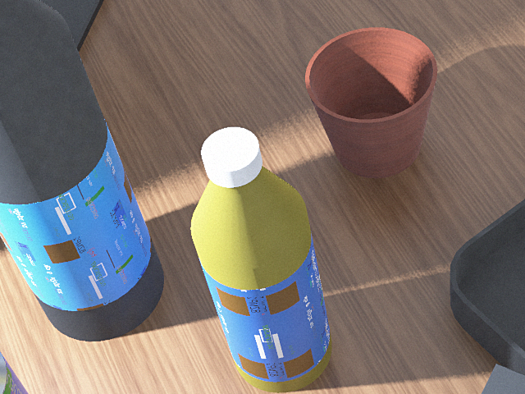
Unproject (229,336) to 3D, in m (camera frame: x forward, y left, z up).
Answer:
(0.662, 0.020, -0.085)

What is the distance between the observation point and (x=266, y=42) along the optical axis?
0.895 m

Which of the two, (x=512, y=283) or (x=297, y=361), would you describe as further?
(x=512, y=283)

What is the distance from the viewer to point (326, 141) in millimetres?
819

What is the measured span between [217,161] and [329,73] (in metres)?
0.254

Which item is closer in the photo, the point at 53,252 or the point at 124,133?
the point at 53,252

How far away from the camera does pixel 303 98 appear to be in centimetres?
84.9

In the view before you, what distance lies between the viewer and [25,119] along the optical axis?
0.568m

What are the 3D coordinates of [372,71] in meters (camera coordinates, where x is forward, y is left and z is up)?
(0.799, -0.081, 0.093)

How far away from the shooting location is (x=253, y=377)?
68.7 cm

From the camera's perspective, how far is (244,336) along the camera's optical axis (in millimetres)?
644

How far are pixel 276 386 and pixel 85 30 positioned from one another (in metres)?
0.392

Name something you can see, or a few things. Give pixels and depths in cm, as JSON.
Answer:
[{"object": "bottle", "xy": [261, 266], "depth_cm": 58.2}]

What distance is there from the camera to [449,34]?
2.853 ft

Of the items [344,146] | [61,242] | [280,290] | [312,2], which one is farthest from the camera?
[312,2]

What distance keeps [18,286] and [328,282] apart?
0.225m

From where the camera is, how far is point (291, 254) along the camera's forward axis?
58.9 centimetres

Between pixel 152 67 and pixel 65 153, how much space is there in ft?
1.011
